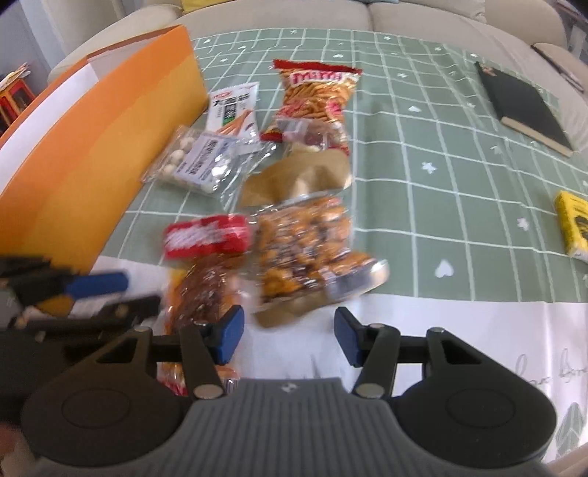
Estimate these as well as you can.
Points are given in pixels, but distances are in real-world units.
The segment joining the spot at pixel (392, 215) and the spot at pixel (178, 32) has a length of 10.7 inches.
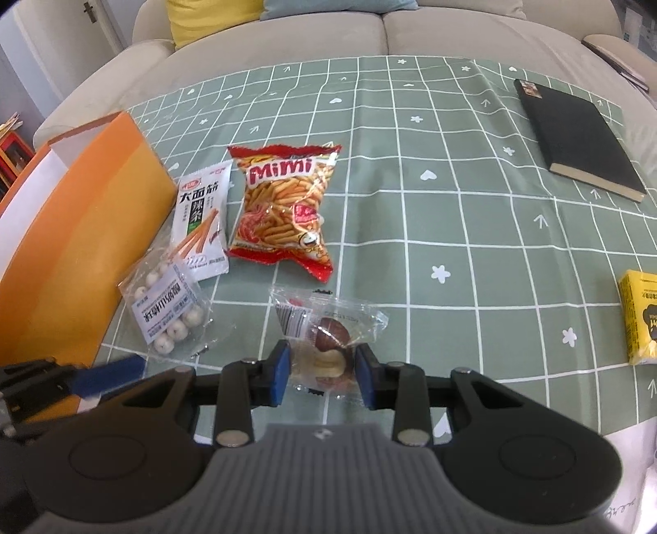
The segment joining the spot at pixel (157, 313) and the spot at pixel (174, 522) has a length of 7.7 inches.
